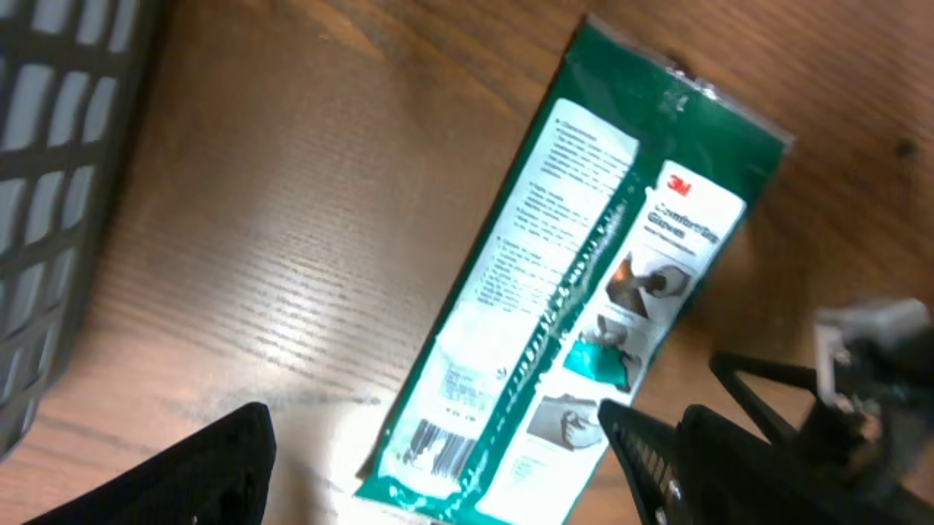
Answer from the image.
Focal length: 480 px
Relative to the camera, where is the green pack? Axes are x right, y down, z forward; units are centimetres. (9.7, -5.5, 25.9)
